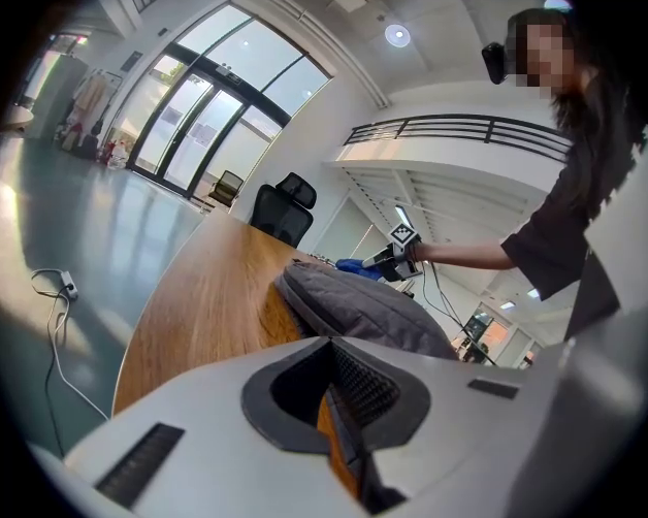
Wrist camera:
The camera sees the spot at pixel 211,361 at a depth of 0.4ft.
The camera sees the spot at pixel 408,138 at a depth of 6.1ft.
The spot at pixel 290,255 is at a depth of 2.3ft.
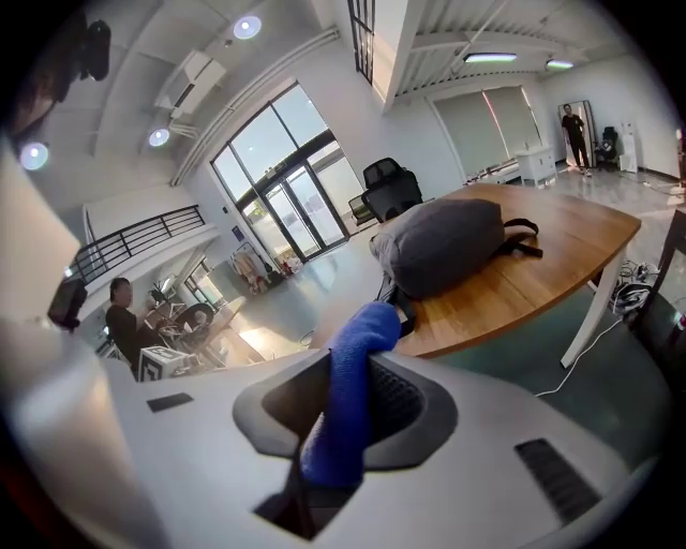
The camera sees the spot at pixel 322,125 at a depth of 10.6ft.
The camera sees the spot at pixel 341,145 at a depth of 10.5ft.
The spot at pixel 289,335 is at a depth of 6.7ft.
